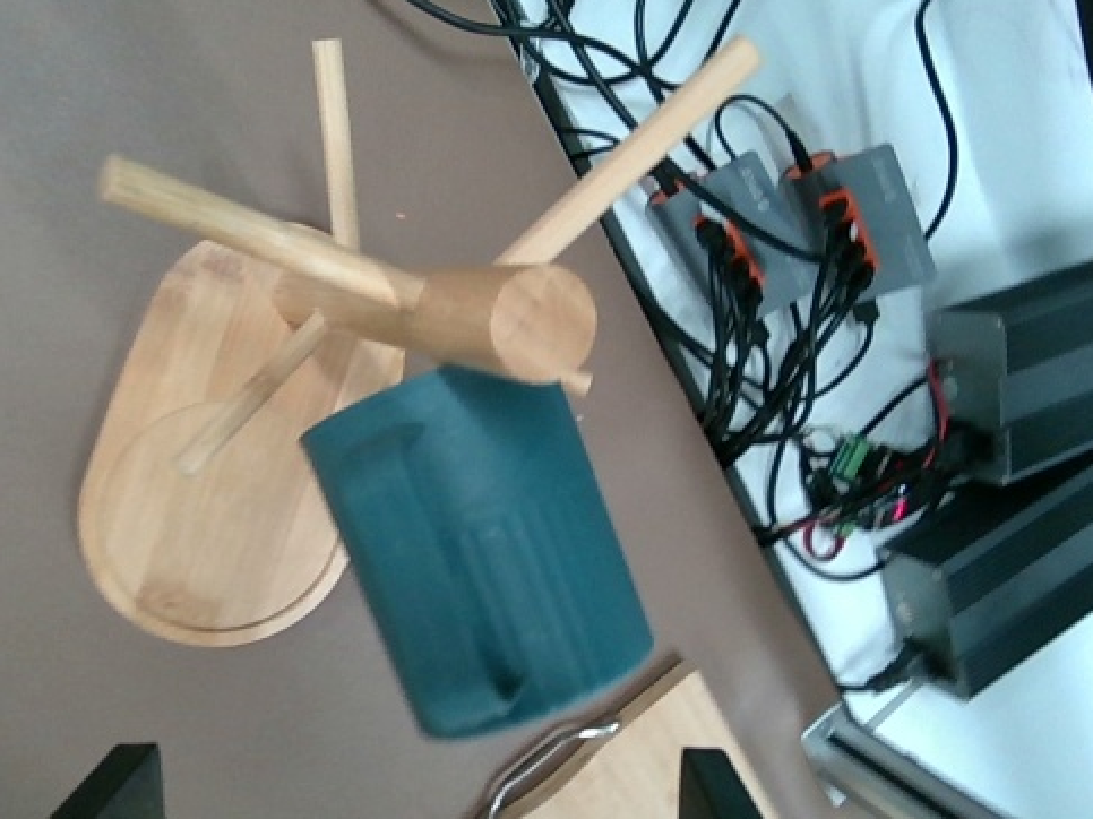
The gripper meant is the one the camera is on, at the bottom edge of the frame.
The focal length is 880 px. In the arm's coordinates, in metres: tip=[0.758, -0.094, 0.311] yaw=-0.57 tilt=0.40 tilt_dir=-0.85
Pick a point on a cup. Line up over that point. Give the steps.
Cup: at (480, 571)
Going straight down, the gripper lands at: (226, 487)
Gap right in the picture ≈ 0.035 m
Gap up in the picture ≈ 0.024 m (as if seen from straight overhead; perspective puts the point's pixel below the landing spot)
Picture right, in the arm's axes = (cos(yaw), sin(yaw)) = (cos(-0.57), sin(-0.57)) = (0.842, -0.540)
Picture up, in the arm's axes = (-sin(yaw), cos(yaw)) = (0.540, 0.842)
Move = gap right × picture right + gap up × picture up = 0.035 × (0.842, -0.540) + 0.024 × (0.540, 0.842) = (0.042, 0.001) m
Target = tip + move = (0.758, -0.094) + (0.042, 0.001) = (0.800, -0.093) m
Distance to move = √(0.042² + 0.001²) = 0.042 m
Already lined up (within 0.02 m)? 0.042 ≥ 0.02, so no
